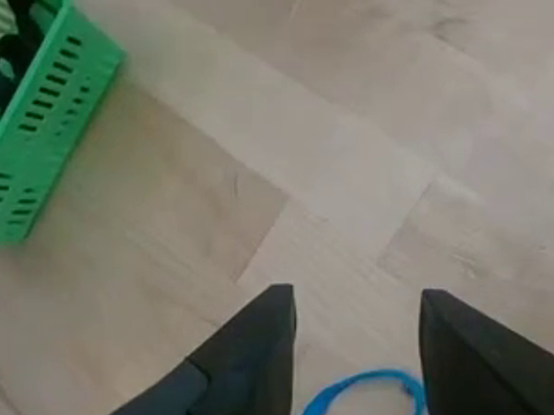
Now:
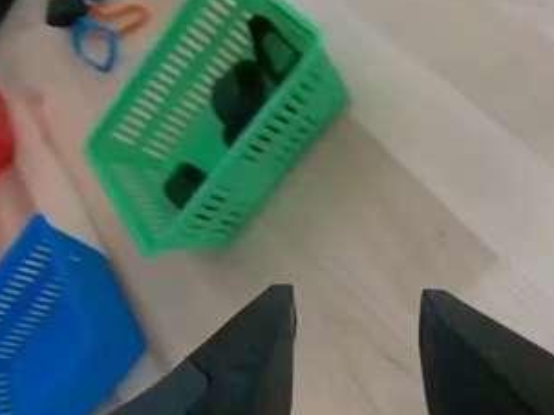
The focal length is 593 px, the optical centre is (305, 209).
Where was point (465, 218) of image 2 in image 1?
[253, 164]
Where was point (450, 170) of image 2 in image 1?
[233, 119]
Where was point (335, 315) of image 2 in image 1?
[146, 286]
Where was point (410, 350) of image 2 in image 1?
[222, 305]
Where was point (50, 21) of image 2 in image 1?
out of view
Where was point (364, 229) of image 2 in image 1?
[161, 193]
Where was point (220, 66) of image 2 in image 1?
out of view
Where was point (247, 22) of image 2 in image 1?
out of view
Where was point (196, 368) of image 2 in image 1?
on the gripper
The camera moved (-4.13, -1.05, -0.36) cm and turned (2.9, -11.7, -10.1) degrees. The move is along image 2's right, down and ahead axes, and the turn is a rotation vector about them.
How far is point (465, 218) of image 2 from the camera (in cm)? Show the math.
In image 1: (253, 164)
Lens distortion: small
Corrected for the turn = (253, 164) rotated by (-2.9, 11.7, 10.1) degrees = (380, 196)
Parallax in x = 380 - 465 = -85 px
Pixels from centre = 380 - 305 = 75 px
Depth = (focal length · move right - pixels from centre · move ahead) / parallax = (593 · (-4.13) - 75 · (-0.36)) / (-85) = (-2449.09 - (-27)) / (-85) = -2422.09 / (-85) = 28.5 cm
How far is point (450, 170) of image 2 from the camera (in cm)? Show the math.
In image 1: (233, 119)
Lens distortion: small
Corrected for the turn = (233, 119) rotated by (-2.9, 11.7, 10.1) degrees = (368, 149)
Parallax in x = 368 - 450 = -82 px
Pixels from centre = 368 - 305 = 63 px
Depth = (focal length · move right - pixels from centre · move ahead) / parallax = (593 · (-4.13) - 63 · (-0.36)) / (-82) = (-2449.09 - (-22.68)) / (-82) = -2426.41 / (-82) = 29.6 cm
